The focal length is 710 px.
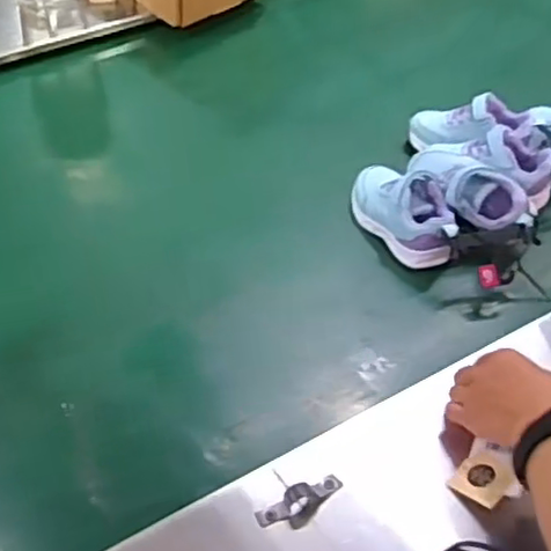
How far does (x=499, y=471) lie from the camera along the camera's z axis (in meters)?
0.584

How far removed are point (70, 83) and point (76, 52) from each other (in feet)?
0.332

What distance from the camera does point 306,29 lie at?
1.231 m

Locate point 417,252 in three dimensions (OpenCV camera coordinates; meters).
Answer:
(0.152, -0.020, 0.800)

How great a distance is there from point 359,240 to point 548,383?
353 mm

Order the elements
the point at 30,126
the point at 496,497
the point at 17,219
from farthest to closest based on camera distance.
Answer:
1. the point at 30,126
2. the point at 17,219
3. the point at 496,497

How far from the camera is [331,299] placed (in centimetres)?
82.3

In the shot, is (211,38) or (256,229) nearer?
(256,229)

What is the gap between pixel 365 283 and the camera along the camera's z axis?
0.829 meters

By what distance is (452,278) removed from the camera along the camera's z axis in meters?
0.825

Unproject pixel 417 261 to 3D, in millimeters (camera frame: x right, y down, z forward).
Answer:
(153, -11, 801)

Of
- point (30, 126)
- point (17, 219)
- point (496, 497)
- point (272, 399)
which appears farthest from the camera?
point (30, 126)

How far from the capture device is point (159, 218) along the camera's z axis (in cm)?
92.5

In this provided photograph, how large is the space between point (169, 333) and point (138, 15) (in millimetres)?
593

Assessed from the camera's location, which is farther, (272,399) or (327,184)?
(327,184)

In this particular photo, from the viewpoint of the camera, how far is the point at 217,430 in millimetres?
649

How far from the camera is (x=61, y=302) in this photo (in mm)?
797

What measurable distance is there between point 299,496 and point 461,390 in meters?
0.176

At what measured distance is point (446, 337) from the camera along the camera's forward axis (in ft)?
2.500

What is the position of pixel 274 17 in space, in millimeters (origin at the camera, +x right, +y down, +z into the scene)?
(-6, -401, 1221)

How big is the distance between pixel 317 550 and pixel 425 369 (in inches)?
9.47

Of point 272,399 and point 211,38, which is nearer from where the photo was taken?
point 272,399

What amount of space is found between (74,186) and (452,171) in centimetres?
46.3
